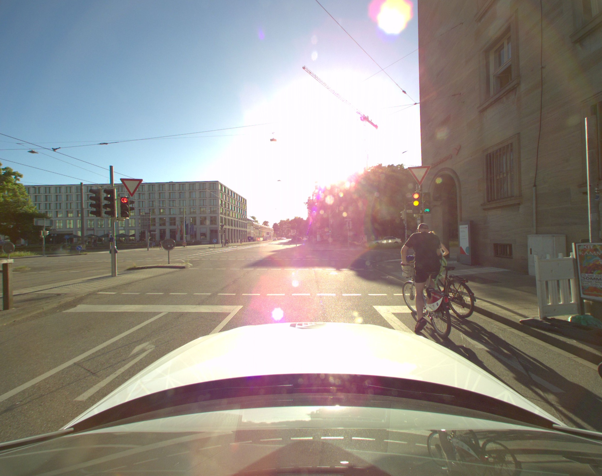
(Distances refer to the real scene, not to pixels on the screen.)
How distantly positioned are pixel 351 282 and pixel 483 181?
7.23m

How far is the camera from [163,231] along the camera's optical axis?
261ft

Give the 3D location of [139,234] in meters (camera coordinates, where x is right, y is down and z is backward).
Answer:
(-58.49, -0.66, -79.41)

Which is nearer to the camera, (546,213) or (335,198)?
(546,213)

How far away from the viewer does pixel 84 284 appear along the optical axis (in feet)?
24.7

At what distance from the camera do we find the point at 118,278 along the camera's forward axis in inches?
344

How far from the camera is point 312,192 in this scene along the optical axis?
170ft

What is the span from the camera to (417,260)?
3.84 m

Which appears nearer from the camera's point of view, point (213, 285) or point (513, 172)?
point (213, 285)

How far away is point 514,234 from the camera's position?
810 cm

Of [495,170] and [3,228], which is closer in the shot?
[495,170]

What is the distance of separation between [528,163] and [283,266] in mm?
10814

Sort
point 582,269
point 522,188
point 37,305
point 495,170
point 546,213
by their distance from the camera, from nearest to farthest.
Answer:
point 582,269, point 37,305, point 546,213, point 522,188, point 495,170

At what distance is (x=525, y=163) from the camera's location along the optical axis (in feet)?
25.1

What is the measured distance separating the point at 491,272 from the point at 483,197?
3.30 meters

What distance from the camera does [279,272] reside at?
33.6 ft

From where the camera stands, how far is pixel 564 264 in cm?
369

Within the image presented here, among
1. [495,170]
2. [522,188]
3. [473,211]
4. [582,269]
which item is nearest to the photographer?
[582,269]

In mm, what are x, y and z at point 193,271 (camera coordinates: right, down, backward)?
(-5249, 1611, -10584)

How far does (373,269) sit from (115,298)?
10.00m

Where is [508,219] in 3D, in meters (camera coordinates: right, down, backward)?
(7.52, -0.63, -8.34)

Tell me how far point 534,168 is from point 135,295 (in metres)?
12.8

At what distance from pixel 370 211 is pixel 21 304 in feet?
138
